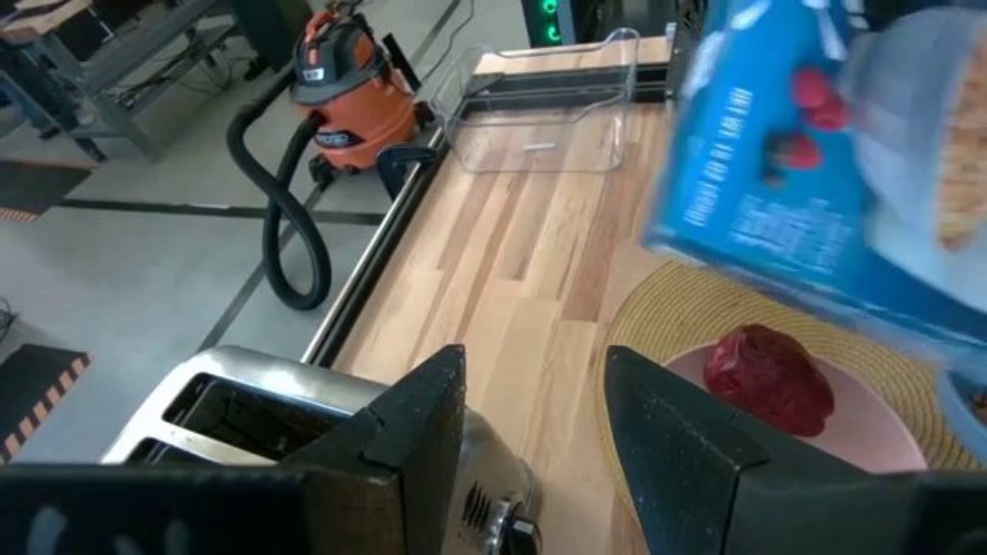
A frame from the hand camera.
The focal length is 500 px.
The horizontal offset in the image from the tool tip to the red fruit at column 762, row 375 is 177 mm right.
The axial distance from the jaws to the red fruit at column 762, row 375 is 212 mm.
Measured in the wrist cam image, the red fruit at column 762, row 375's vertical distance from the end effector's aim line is 127 mm down.
